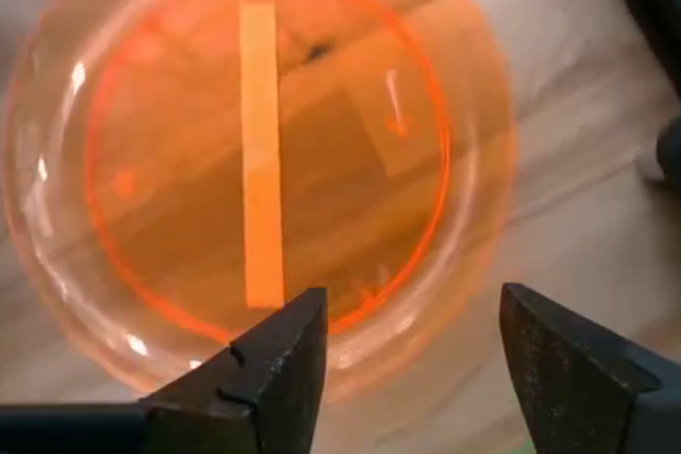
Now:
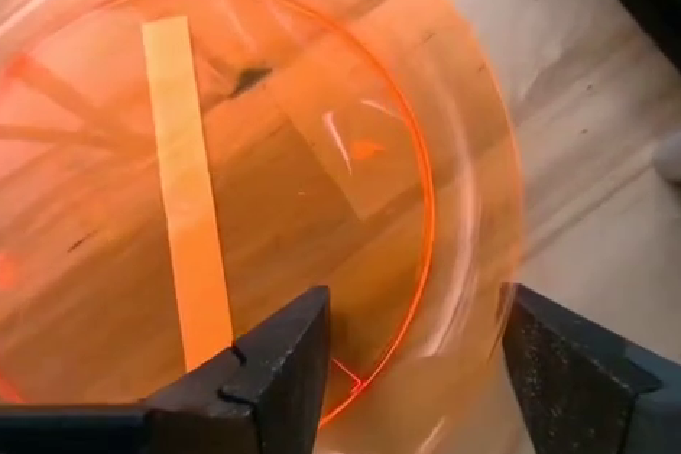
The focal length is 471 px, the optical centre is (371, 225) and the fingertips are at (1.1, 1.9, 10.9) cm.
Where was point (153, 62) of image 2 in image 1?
[247, 32]
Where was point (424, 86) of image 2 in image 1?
[452, 77]
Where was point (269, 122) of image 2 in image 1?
[328, 89]
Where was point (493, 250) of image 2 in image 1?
[486, 217]
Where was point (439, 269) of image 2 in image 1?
[442, 223]
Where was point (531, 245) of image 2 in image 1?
[518, 216]
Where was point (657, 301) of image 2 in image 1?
[614, 275]
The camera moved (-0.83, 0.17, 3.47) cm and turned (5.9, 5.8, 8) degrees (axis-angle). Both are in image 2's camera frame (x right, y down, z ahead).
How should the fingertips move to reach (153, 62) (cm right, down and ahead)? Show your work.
In image 1: (247, 32)
Lens distortion: small
Without the rotation = (247, 32) rotated by (-5.9, -5.8, -8) degrees = (177, 103)
Parallax in y = 103 − 62 = 41 px
Pixels from centre = 103 − 225 = -122 px
Depth = (focal length × move down − pixels from centre × move ahead) / parallax = (471 × 0.17 − (-122) × 3.47) / 41 = (80.07 − (-423.34)) / 41 = 503.41 / 41 = 12.3 cm
Right of the camera = (x − centre x) × depth / focal length = (153 − 371) × 12.3 / 471 = -5.7 cm
Down from the camera = (y − centre y) × depth / focal length = (62 − 225) × 12.3 / 471 = -4.3 cm
From the fingertips = (right, down, depth) − fingertips = (-5.7, -4.3, 12.3) − (1.1, 1.9, 10.9) = (-6.8, -6.2, 1.4) cm
Would the fingertips close on that exact spot? no
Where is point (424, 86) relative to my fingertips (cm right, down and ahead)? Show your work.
In image 1: (452, 77)
Lens distortion: small
Without the rotation = (452, 77) rotated by (-5.9, -5.8, -8) degrees = (385, 124)
Parallax in x = 385 − 424 = -39 px
Pixels from centre = 385 − 371 = 14 px
Depth = (focal length × move right − pixels from centre × move ahead) / parallax = (471 × (-0.83) − 14 × 3.47) / (-39) = (-390.93 − 48.58) / (-39) = -439.51 / (-39) = 11.3 cm
Right of the camera = (x − centre x) × depth / focal length = (424 − 371) × 11.3 / 471 = 1.3 cm
Down from the camera = (y − centre y) × depth / focal length = (86 − 225) × 11.3 / 471 = -3.3 cm
From the fingertips = (right, down, depth) − fingertips = (1.3, -3.3, 11.3) − (1.1, 1.9, 10.9) = (0.2, -5.2, 0.4) cm
Would the fingertips close on that exact spot? no
